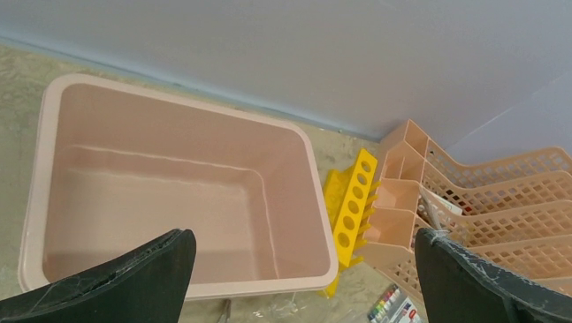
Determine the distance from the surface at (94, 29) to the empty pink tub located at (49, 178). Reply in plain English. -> Measured point to point, the surface at (94, 29) and the empty pink tub located at (49, 178) are 30.5 cm apart.
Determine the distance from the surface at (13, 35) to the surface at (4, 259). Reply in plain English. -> Measured point to point, the surface at (13, 35) and the surface at (4, 259) are 30.5 cm apart.
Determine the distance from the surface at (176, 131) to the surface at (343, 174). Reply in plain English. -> Measured point to point, the surface at (176, 131) and the surface at (343, 174) are 33.5 cm apart.
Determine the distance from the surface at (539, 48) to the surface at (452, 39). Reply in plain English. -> Measured point to point, the surface at (539, 48) and the surface at (452, 39) are 20.8 cm apart.
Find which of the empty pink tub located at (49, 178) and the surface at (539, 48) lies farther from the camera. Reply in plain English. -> Out of the empty pink tub located at (49, 178) and the surface at (539, 48), the one further from the camera is the surface at (539, 48).
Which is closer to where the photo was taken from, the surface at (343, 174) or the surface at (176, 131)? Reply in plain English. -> The surface at (343, 174) and the surface at (176, 131) differ in depth, and the closer of them is the surface at (176, 131).
